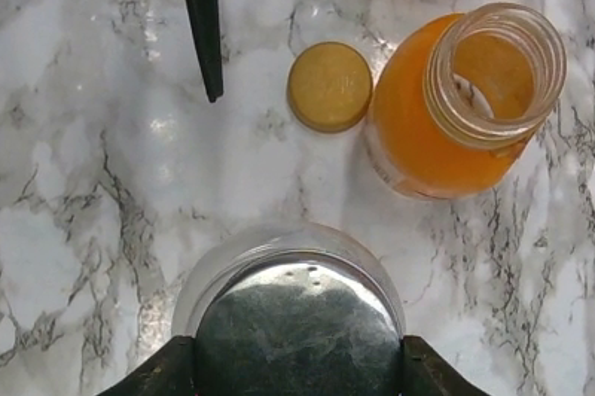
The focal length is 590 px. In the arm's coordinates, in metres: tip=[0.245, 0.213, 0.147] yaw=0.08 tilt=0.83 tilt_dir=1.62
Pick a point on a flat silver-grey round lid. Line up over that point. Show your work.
Flat silver-grey round lid: at (298, 380)
Where the gripper would land: (299, 351)
Error right in the picture ~ 0.000 m
Error up in the picture ~ -0.006 m
Picture right, in the arm's axes = (cos(yaw), sin(yaw)) = (cos(0.08), sin(0.08)) = (0.997, 0.080)
Picture up, in the arm's axes = (-sin(yaw), cos(yaw)) = (-0.080, 0.997)
Move = error right * picture right + error up * picture up = 0.000 * (0.997, 0.080) + (-0.006) * (-0.080, 0.997) = (0.000, -0.006) m
New position = tip + move = (0.245, 0.213) + (0.000, -0.006) = (0.245, 0.207) m
Distance to move = sqrt(0.000**2 + (-0.006)**2) = 0.006 m
Lined up already (within 0.02 m)? 0.006 < 0.02, so yes
